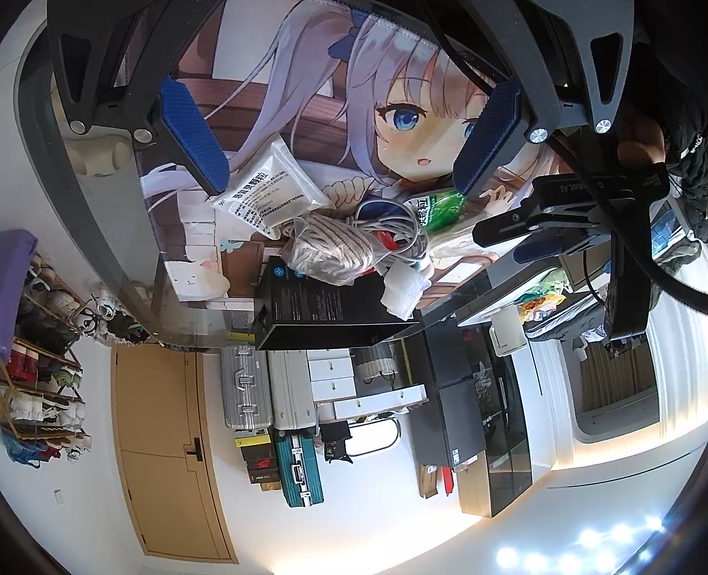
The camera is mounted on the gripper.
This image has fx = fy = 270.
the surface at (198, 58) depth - 0.093 meters
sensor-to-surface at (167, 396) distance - 1.634 meters
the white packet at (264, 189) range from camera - 0.183 meters
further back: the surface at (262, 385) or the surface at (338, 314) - the surface at (262, 385)
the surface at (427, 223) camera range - 0.235 meters
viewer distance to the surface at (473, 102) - 0.138 meters
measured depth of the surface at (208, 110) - 0.123 meters
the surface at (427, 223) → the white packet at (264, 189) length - 0.142 meters
